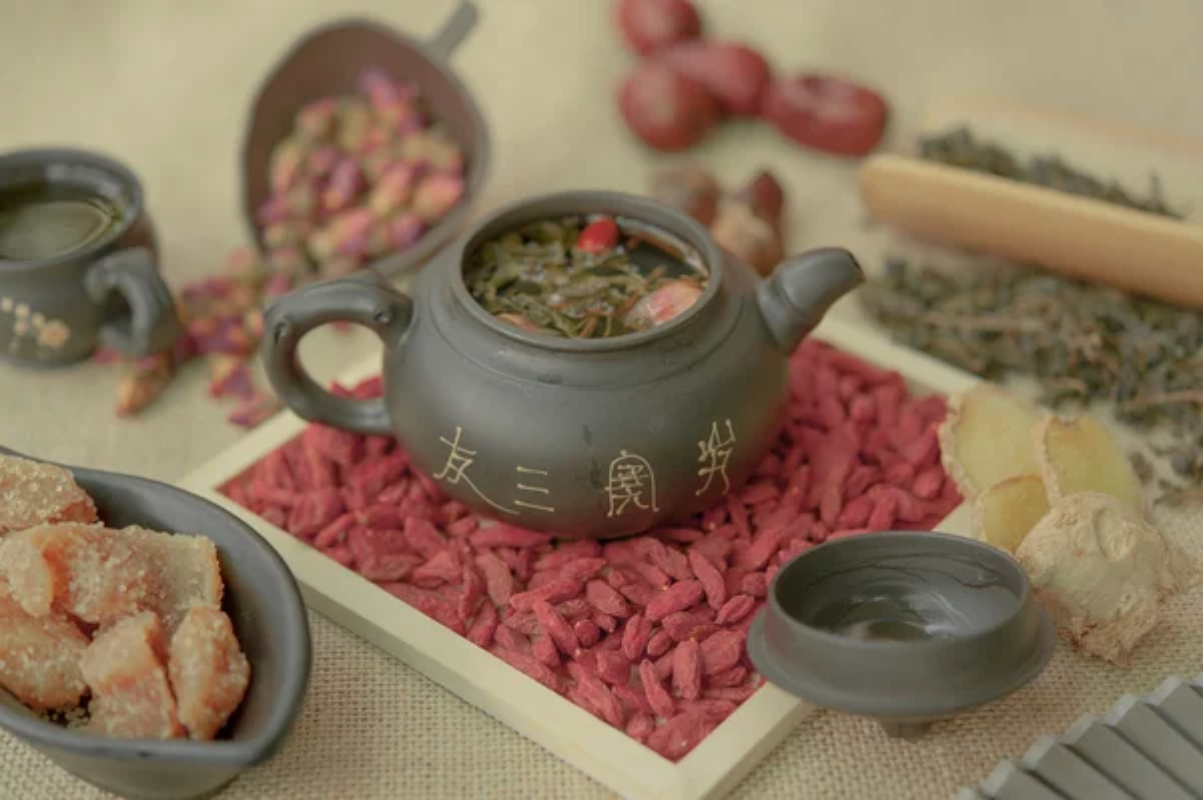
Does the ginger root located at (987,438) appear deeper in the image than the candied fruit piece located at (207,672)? Yes.
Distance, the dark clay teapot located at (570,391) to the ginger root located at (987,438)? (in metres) About 0.116m.
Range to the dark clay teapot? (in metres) About 0.491m.
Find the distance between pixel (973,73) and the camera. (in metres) About 0.749m.
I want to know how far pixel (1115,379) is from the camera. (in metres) About 0.593m.
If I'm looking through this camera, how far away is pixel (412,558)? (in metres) About 0.525m.
